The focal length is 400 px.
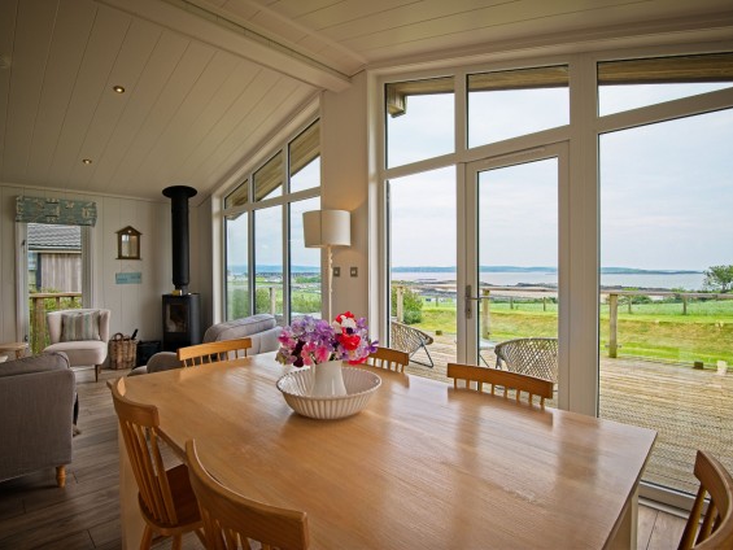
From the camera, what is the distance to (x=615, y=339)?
245 cm

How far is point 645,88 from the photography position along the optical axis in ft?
7.68

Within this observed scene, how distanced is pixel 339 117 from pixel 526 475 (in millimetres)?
3687

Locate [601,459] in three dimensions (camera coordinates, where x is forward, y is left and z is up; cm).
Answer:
(109, -64, -50)

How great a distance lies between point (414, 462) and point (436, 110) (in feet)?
9.92

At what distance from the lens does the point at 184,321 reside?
5821mm

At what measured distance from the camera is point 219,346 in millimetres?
2477

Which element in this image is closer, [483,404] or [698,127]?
[483,404]

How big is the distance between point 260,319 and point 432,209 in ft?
6.58

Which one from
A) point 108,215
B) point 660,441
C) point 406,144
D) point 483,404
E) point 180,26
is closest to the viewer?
point 483,404

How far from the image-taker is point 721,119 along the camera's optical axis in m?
2.12

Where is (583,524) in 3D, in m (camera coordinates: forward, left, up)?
(0.82, -0.44, -0.51)

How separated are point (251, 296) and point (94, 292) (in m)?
2.27

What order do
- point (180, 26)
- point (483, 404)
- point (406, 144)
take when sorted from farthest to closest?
point (406, 144)
point (180, 26)
point (483, 404)

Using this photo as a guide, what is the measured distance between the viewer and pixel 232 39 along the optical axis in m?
3.01

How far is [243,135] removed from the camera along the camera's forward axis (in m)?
5.00

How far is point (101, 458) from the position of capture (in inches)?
110

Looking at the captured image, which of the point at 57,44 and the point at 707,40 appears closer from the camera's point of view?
the point at 707,40

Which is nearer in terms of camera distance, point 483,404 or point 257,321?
point 483,404

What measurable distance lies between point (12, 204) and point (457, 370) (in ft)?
20.2

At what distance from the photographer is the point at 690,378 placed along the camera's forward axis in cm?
224

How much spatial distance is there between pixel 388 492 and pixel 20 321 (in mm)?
6183

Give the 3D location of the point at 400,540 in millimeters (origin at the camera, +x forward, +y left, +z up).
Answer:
(776, -66, -518)
